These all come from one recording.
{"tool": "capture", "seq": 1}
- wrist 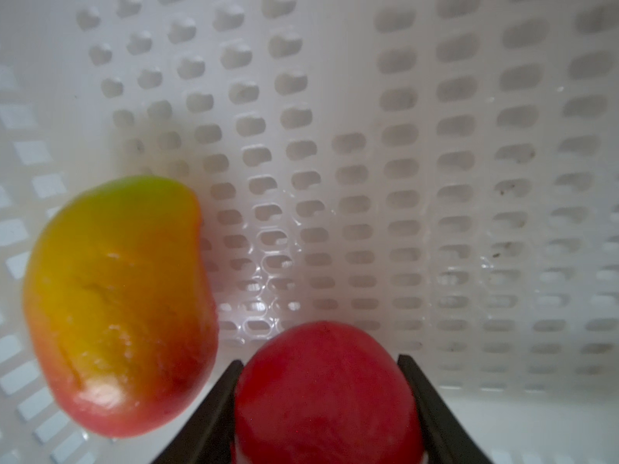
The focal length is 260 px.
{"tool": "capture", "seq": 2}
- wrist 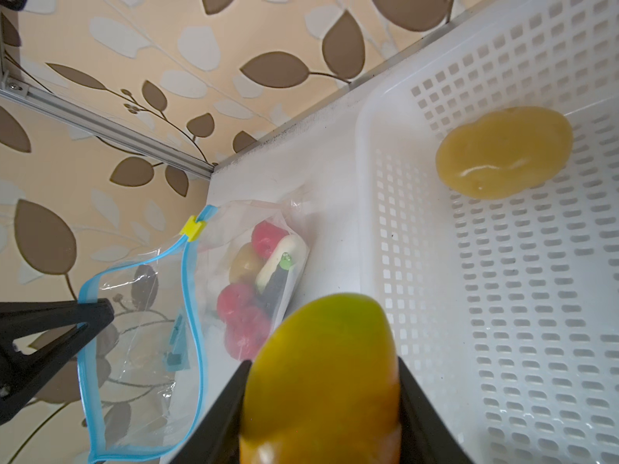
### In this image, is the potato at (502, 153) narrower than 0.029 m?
No

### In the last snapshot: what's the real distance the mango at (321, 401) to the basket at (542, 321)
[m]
Approximately 0.221 m

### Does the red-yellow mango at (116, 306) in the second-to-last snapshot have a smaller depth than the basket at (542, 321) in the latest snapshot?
Yes

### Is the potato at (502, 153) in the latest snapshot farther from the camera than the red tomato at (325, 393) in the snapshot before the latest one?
Yes

